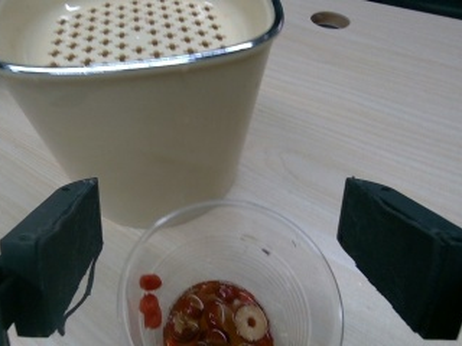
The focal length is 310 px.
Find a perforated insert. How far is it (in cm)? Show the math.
Position in the image: (116, 30)
Edge pixels: (53, 36), (223, 21)
Apparent size = √((223 − 53)² + (36 − 21)²) = 171 px
Actual size ≈ 10.3 cm
Distance from the camera = focal length × actual size / apparent size = 310 × 10.3 / 171 = 18.7 cm
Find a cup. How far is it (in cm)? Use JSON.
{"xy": [132, 74], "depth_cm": 11.8}
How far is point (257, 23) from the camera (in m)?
0.165
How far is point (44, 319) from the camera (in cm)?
6.5
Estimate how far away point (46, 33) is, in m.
0.186
